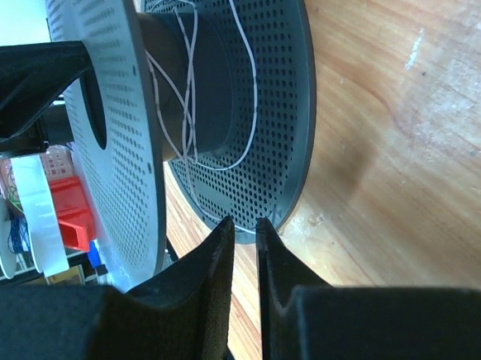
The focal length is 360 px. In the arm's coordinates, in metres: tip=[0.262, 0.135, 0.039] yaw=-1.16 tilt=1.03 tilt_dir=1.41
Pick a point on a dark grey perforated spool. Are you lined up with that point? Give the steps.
Dark grey perforated spool: at (253, 191)
Where the gripper would land if lowered vertically: (302, 207)
Error right in the image: about -0.036 m
Error up in the image: about -0.004 m
Image right, in the arm's axes = (cos(yaw), sin(yaw)) = (cos(-1.16), sin(-1.16)) = (0.399, -0.917)
Image up, in the arm's axes = (-sin(yaw), cos(yaw)) = (0.917, 0.399)
Move = error right * image right + error up * image up = -0.036 * (0.399, -0.917) + (-0.004) * (0.917, 0.399) = (-0.018, 0.031) m
New position = tip + move = (0.262, 0.135) + (-0.018, 0.031) = (0.244, 0.166) m
Distance to move = sqrt((-0.018)^2 + 0.031^2) = 0.036 m
Lined up (within 0.02 m)? 0.036 >= 0.02, so no
